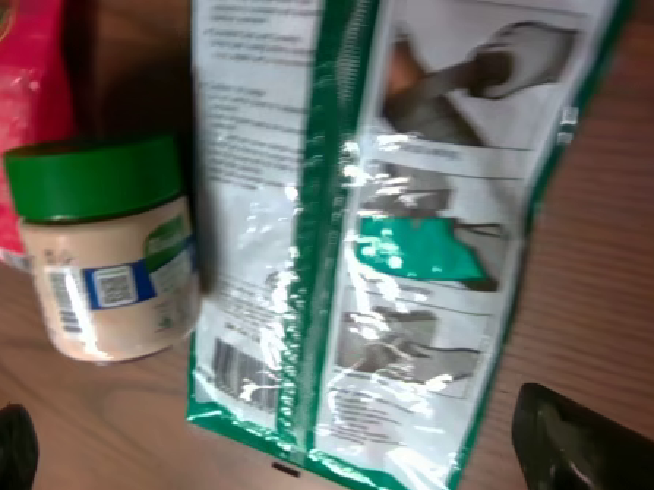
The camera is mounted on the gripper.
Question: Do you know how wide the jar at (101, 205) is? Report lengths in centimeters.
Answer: Somewhere near 6.1 cm.

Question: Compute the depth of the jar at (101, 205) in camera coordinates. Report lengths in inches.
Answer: The jar at (101, 205) sits about 6.5 in away.

